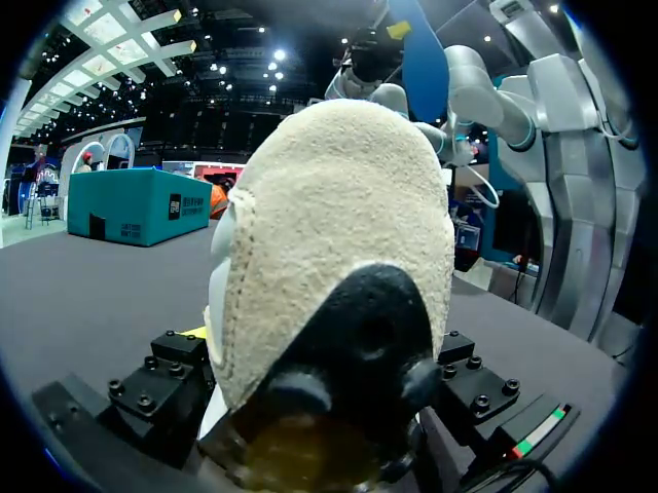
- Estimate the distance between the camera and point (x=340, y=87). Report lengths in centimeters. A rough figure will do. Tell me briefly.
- Depth: 40 cm.
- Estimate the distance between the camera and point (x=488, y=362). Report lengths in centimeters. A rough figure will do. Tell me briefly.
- Depth: 12 cm.
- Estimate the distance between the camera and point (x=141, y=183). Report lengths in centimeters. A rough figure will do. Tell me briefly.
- Depth: 27 cm.
